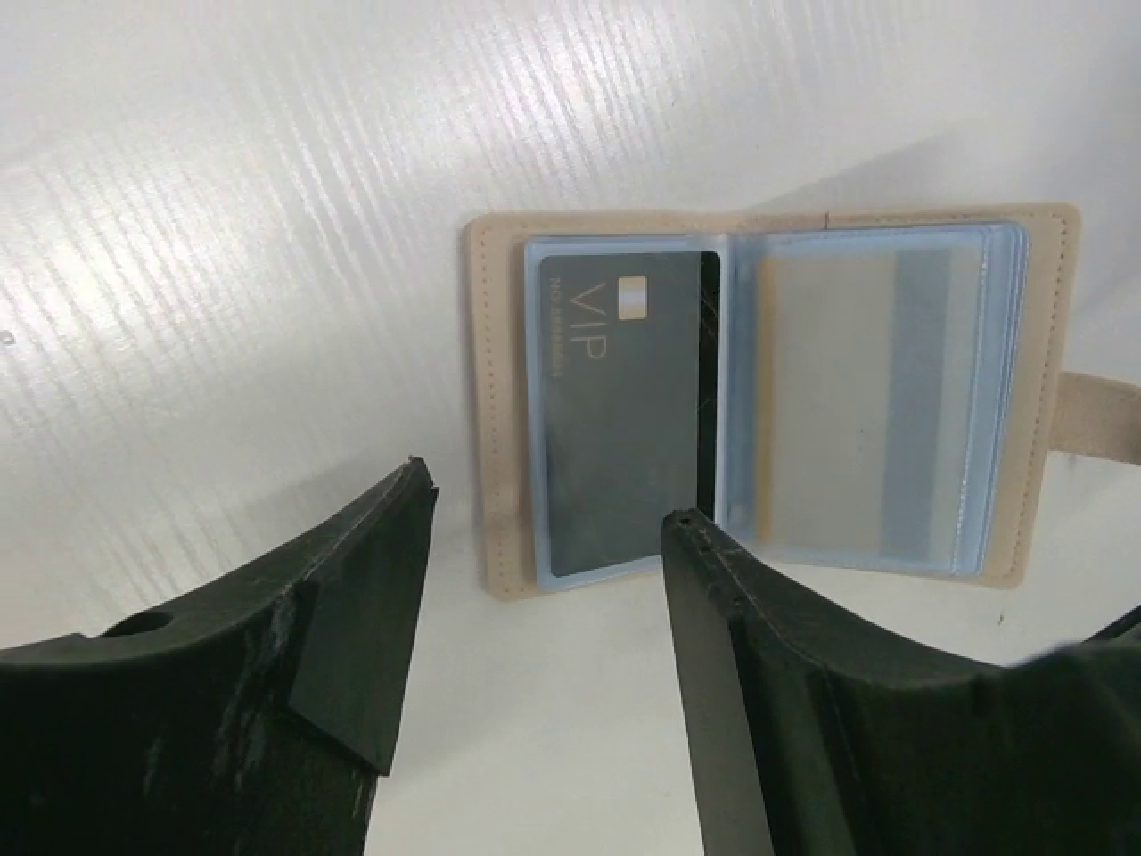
<question>I'm curious, is the black VIP card narrower than 6.3cm?
(1) No
(2) Yes</question>
<answer>(2) Yes</answer>
<question>Consider the black VIP card. Is the card holder at pixel (888, 352) to its right or its left in the image?
(1) right
(2) left</question>
<answer>(1) right</answer>
